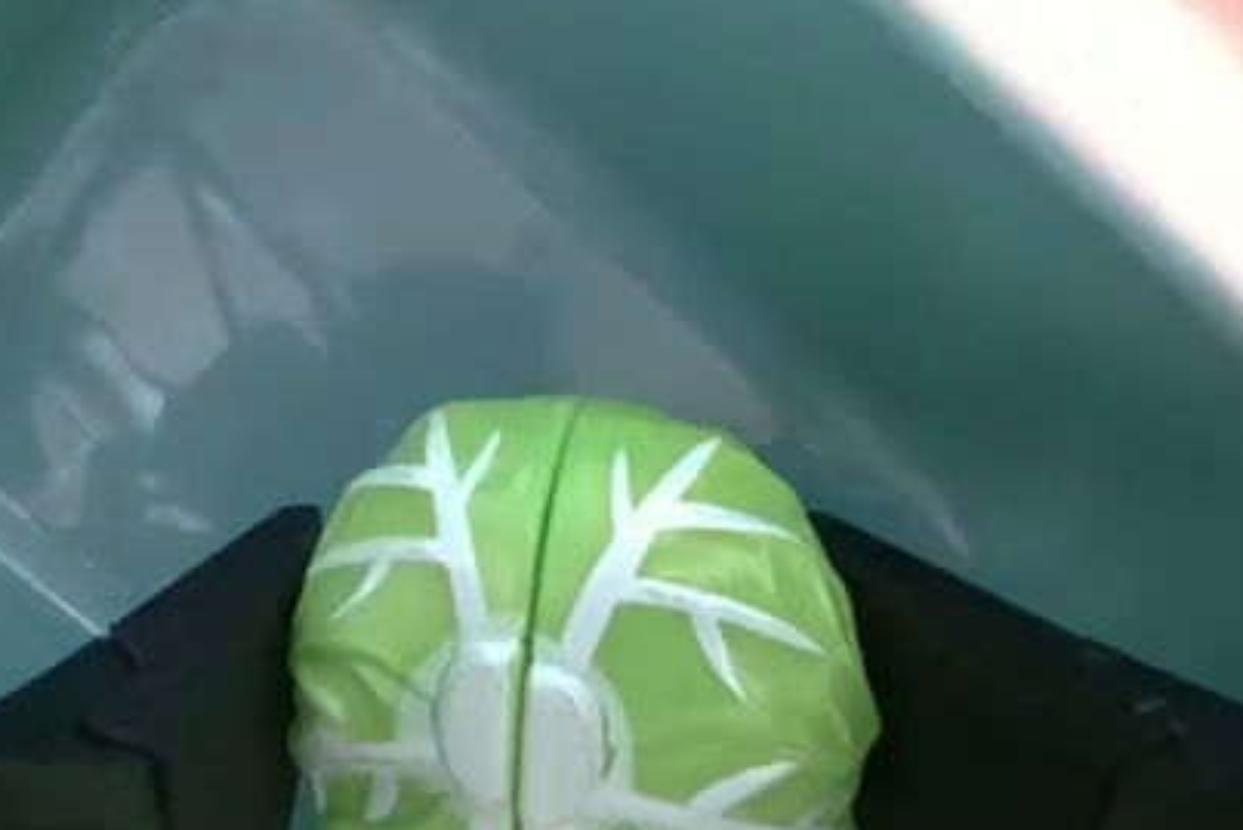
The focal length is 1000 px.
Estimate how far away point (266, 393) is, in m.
0.123
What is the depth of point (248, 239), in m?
0.122
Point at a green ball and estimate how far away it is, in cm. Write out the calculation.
Pixel: (587, 720)
Edges: (294, 668), (862, 668)
Size in the image = 862 - 294 = 568 px
Real size ~ 4.6 cm
Distance from the camera = focal length * real size / size in the image = 1000 * 4.6 / 568 = 8.1 cm
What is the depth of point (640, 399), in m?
0.125
